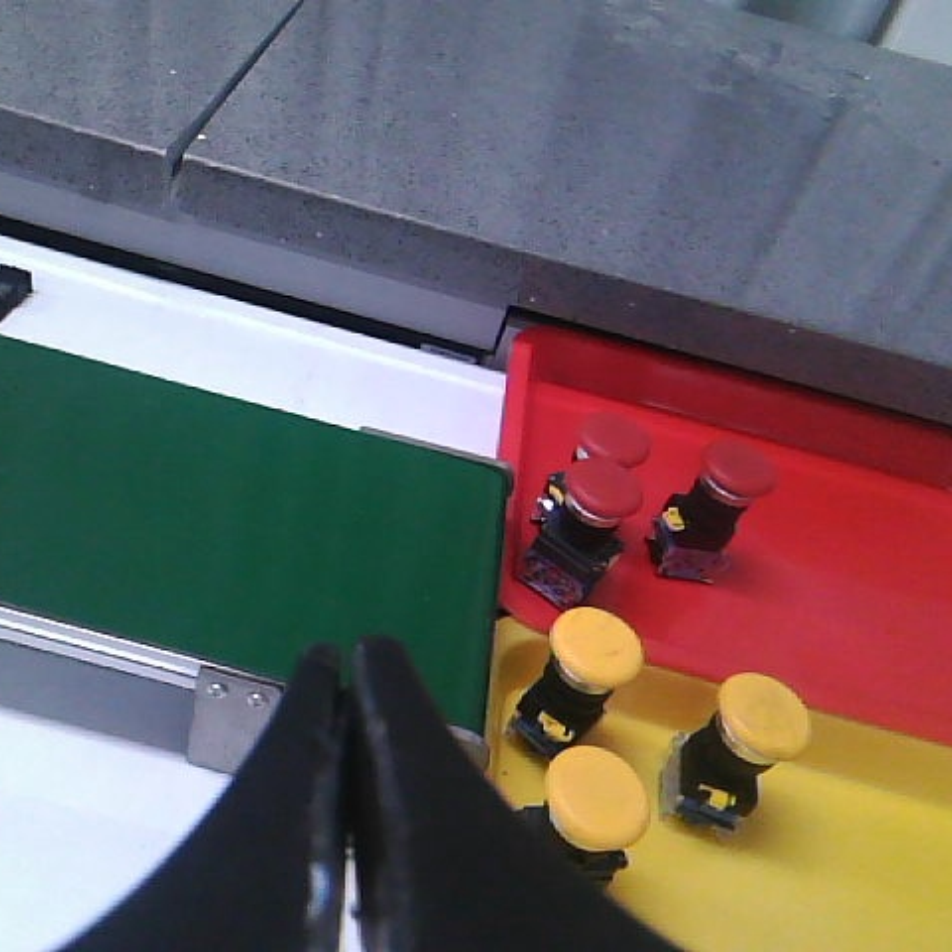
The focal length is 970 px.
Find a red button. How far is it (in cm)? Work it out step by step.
Location: (613, 437)
Edges: (582, 428), (650, 450)
Apparent span = sqrt((650 - 582)**2 + (450 - 428)**2) = 71 px
Real span ~ 3.5 cm
Distance from the camera = focal length * real span / apparent span = 970 * 3.5 / 71 = 47.8 cm
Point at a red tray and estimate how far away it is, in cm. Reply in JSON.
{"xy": [851, 595], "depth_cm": 55.0}
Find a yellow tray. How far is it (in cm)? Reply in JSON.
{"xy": [859, 851], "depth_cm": 43.3}
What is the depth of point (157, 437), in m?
0.446
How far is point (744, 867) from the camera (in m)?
0.419
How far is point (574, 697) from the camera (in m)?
0.405
